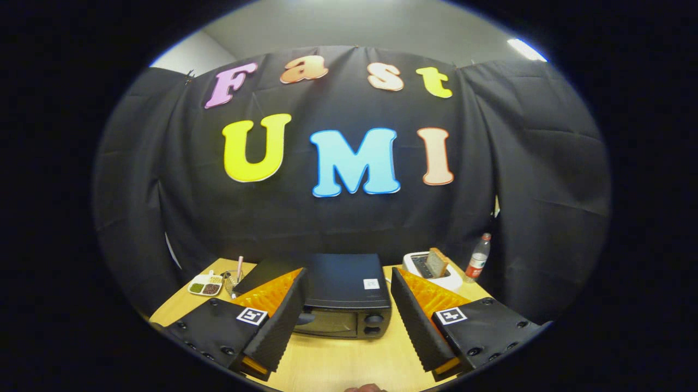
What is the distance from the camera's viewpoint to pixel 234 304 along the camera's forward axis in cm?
6.6

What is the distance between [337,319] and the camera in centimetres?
26.8

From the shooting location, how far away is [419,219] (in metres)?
0.829

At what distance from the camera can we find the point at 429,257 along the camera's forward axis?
46.6cm

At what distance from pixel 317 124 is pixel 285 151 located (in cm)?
19.8

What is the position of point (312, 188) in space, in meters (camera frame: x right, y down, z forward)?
(-0.175, -0.070, 0.736)

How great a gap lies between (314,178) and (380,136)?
0.374m

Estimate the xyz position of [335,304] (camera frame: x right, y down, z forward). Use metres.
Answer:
(-0.033, 0.209, 0.271)

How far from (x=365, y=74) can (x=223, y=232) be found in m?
1.183

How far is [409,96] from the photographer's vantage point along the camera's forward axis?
2.568ft

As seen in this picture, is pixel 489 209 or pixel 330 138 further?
pixel 489 209

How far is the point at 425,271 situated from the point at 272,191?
66.5cm

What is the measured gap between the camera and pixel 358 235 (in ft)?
2.571

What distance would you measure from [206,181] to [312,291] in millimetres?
762

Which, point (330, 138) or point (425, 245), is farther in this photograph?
point (425, 245)

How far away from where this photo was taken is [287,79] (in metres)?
0.667

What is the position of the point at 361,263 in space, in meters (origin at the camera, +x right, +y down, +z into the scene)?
(0.019, 0.179, 0.436)

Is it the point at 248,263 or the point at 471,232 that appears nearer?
the point at 248,263

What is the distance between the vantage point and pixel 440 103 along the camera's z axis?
2.675ft

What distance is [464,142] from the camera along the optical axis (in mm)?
835

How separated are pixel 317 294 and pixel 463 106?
132.2 cm
